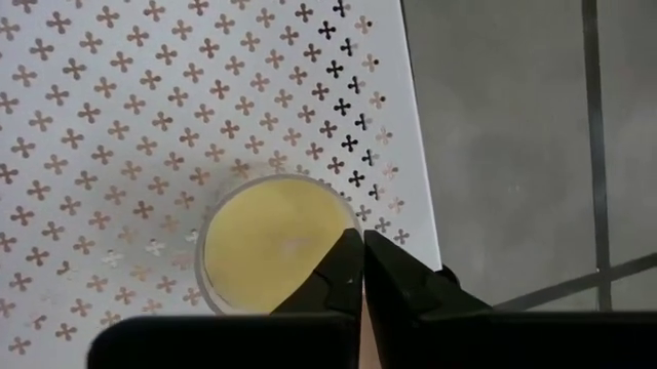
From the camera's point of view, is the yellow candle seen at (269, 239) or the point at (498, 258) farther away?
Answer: point at (498, 258)
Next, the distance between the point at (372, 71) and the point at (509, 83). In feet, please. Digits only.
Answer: 4.8
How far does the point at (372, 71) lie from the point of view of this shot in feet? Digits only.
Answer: 0.5
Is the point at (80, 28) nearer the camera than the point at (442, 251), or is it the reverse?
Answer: point at (80, 28)
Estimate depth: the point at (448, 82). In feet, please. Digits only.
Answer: 4.2
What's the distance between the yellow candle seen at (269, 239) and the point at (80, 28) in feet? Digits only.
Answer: 0.3
